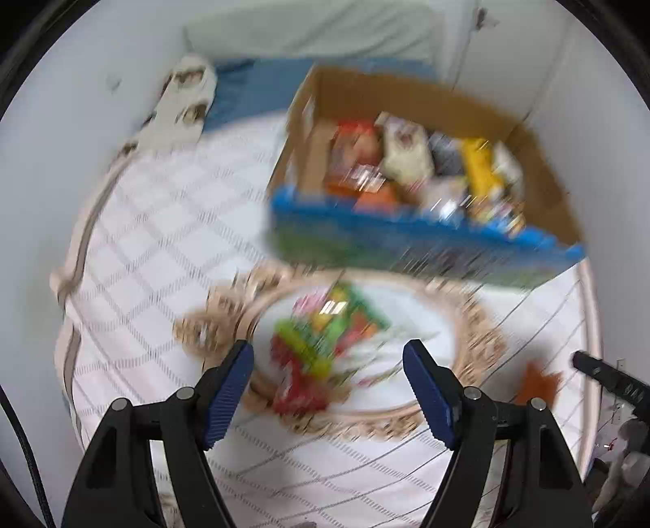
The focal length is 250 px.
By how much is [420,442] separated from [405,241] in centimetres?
21.0

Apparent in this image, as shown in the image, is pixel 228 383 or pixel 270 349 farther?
pixel 270 349

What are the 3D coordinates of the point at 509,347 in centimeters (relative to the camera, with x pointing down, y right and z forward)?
(8.9, 21.7, 22.9)

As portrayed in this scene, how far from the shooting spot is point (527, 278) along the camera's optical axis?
22.1 cm

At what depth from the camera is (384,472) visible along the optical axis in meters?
0.20

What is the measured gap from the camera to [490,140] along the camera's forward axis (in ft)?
0.96

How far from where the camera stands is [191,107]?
79.3 cm

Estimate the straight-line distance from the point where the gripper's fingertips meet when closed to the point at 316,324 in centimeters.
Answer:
10.4

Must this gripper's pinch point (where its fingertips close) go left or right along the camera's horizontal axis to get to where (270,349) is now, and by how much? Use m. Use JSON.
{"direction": "left", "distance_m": 0.052}

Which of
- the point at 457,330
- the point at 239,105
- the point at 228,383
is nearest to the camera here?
the point at 228,383

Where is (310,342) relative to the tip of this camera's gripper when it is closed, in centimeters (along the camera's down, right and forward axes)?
(3.1, -1.4, 10.0)

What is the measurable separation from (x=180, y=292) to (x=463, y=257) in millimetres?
275

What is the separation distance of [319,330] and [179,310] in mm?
144

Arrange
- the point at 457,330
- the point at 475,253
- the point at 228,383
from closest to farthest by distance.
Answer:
the point at 228,383 < the point at 475,253 < the point at 457,330

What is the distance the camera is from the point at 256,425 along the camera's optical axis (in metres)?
0.21

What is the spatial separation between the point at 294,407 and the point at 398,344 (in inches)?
4.70

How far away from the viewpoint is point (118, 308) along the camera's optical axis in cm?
20.9

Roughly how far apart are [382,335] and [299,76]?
121.2 cm

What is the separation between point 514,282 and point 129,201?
0.50 metres

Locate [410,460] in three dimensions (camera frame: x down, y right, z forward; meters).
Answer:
(0.202, 0.092, 0.203)

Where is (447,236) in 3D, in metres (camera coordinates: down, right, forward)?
(-0.026, 0.090, 0.169)

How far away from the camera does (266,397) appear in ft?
0.72

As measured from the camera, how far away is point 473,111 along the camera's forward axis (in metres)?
0.26

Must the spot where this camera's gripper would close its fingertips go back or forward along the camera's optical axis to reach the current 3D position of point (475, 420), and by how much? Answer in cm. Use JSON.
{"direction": "back", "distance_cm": 7.5}

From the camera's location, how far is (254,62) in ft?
3.23

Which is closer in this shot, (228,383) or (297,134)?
(228,383)

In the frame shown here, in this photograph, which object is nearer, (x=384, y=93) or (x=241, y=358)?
(x=241, y=358)
